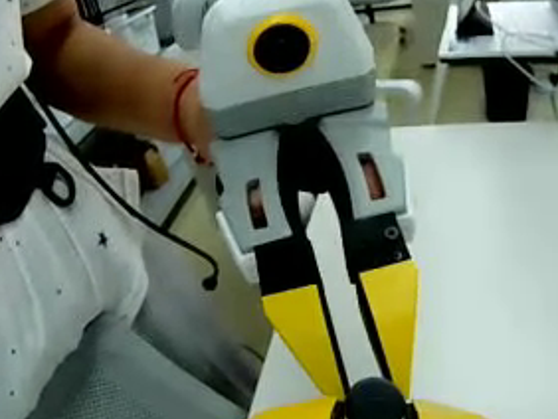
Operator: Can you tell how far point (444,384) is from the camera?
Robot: roughly 0.314 meters
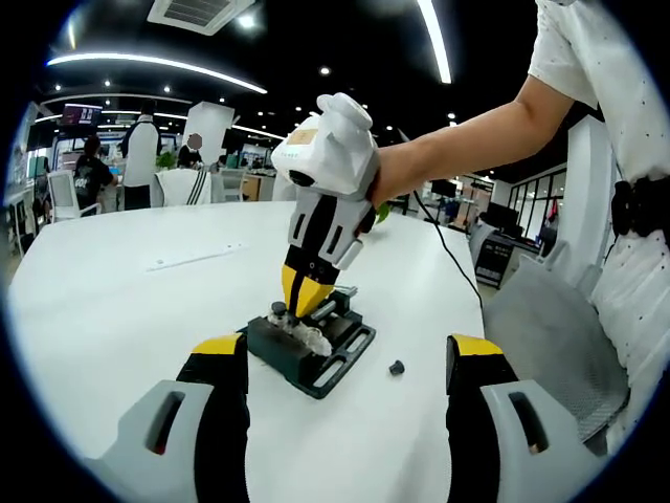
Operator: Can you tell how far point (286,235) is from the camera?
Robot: roughly 0.733 meters
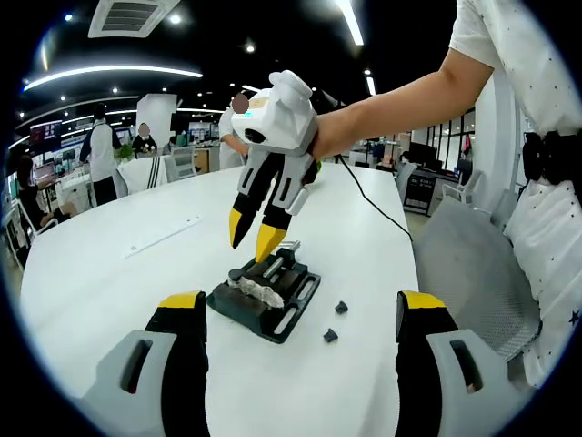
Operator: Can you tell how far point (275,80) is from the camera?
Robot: roughly 0.155 meters
